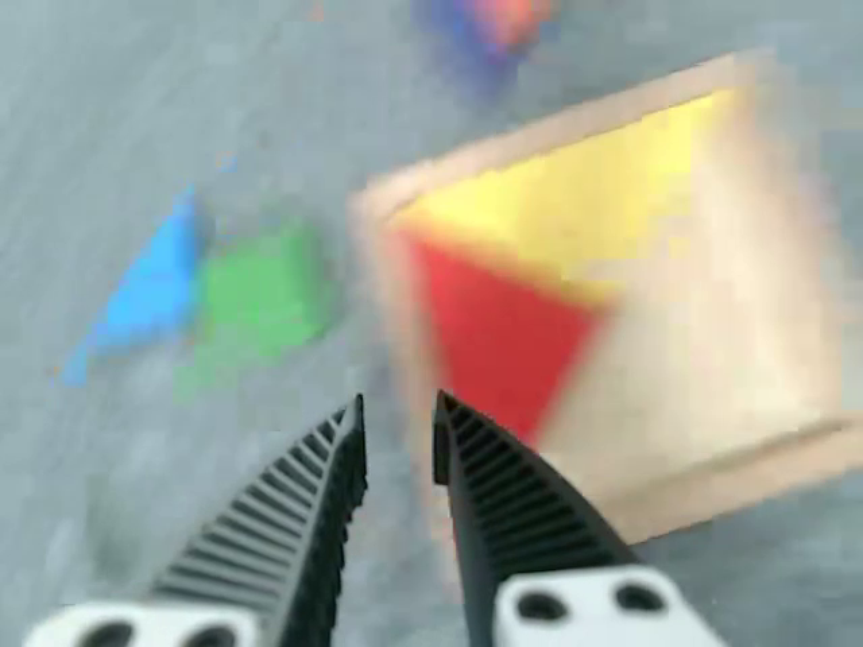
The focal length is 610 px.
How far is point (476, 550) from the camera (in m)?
0.083
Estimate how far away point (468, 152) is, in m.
0.166
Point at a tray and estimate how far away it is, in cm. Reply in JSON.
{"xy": [730, 310], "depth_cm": 15.8}
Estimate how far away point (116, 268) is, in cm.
17.5
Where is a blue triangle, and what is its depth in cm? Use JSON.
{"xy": [150, 291], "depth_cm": 17.2}
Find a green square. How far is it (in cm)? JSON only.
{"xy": [259, 294], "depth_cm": 17.0}
